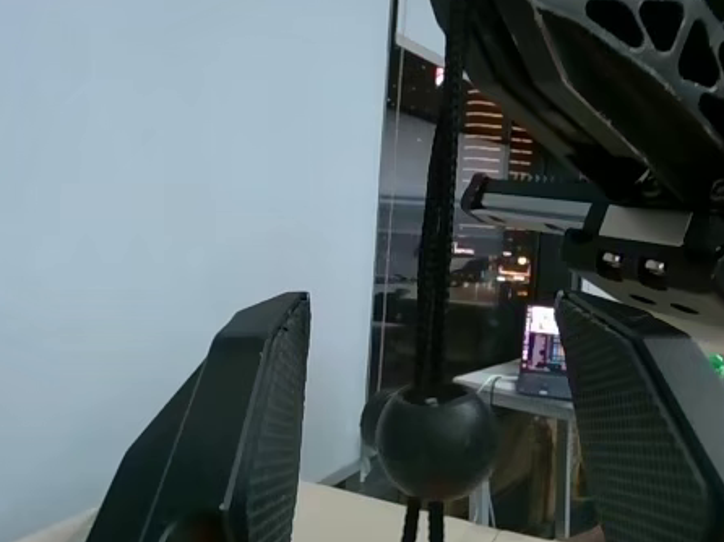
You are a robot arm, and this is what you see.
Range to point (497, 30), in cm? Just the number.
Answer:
9.1
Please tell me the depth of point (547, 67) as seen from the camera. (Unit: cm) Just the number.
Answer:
8.8
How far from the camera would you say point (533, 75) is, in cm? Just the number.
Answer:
9.2
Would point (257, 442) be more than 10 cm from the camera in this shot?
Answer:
Nope.
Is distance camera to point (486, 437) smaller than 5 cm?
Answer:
Nope.
